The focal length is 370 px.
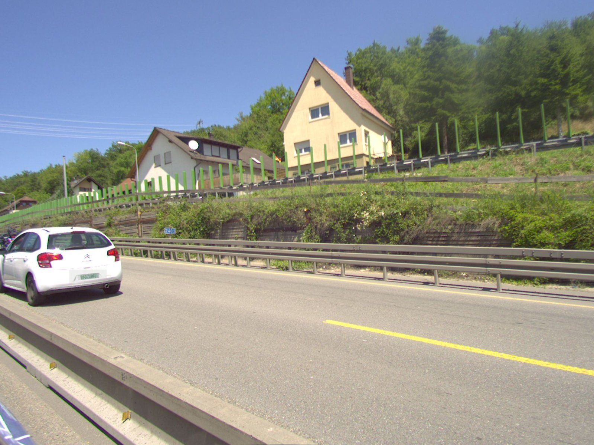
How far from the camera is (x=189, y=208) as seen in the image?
17.9 metres

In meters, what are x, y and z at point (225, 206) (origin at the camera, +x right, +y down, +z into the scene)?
(-3.17, -0.70, 16.36)

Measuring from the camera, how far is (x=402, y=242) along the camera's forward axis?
11.0m

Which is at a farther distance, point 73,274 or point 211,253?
point 211,253

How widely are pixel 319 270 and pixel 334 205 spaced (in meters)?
2.49

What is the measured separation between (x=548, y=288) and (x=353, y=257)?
4.45 m

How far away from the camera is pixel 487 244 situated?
9892 mm

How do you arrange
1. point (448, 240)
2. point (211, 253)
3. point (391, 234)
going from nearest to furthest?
1. point (448, 240)
2. point (391, 234)
3. point (211, 253)

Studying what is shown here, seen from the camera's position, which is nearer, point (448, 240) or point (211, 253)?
point (448, 240)

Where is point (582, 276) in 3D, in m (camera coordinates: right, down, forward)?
(5.30, 0.98, 7.06)

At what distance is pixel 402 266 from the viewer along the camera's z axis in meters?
9.25

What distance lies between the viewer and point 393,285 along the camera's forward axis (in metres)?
8.97

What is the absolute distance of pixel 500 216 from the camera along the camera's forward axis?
9.75 meters

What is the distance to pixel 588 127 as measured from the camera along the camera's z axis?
34.3m

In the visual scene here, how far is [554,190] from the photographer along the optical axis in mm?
9465

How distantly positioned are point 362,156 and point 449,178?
64.0 ft

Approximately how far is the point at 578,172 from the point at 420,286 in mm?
6529

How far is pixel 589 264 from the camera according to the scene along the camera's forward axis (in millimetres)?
8638

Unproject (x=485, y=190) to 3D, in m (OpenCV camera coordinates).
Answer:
(5.74, -0.95, 11.49)

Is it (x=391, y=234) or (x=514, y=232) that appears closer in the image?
(x=514, y=232)

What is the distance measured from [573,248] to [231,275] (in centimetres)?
879

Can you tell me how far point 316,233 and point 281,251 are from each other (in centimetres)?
178

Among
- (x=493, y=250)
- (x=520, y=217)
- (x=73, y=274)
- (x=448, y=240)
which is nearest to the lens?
(x=73, y=274)
